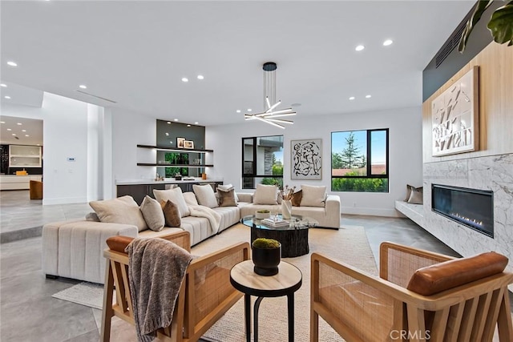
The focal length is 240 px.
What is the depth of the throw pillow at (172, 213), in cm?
325.8
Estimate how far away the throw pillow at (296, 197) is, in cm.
520.3
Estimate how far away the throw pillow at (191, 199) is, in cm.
448.4
